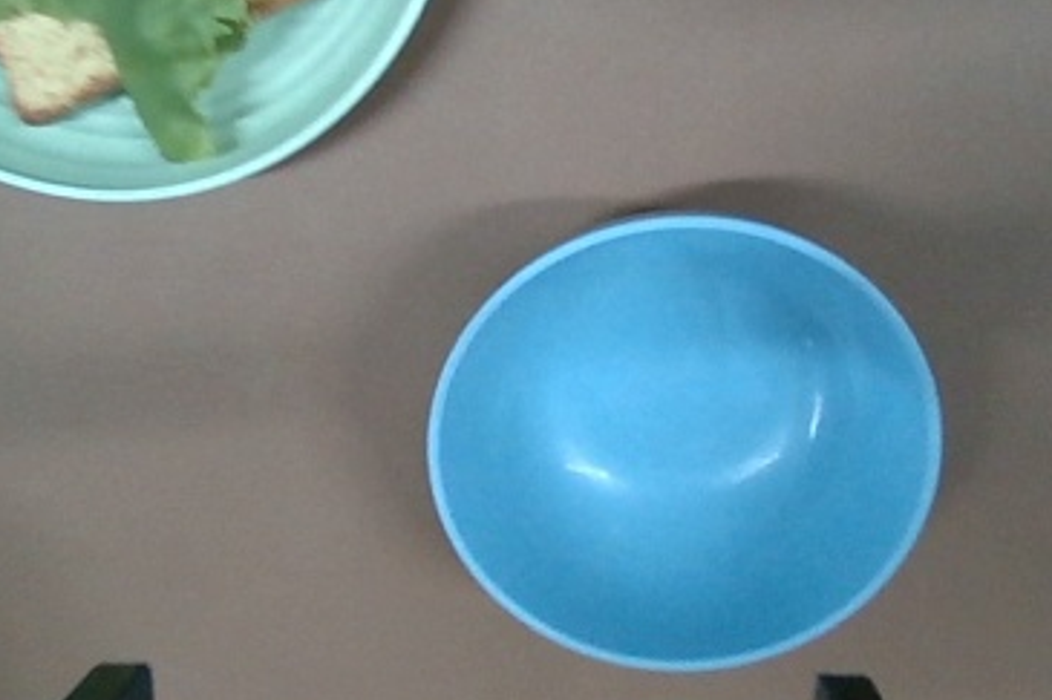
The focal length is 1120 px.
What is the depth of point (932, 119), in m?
0.32
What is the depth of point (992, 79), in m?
0.31
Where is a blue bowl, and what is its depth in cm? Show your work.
Location: (684, 430)
Opposite edges: (513, 614), (856, 272)
Size in the image = √((856 - 513)² + (614 - 272)²) = 484 px
Physical size ≈ 13.6 cm
Depth = focal length × physical size / size in the image = 1120 × 13.6 / 484 = 31.5 cm
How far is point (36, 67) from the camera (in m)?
0.30
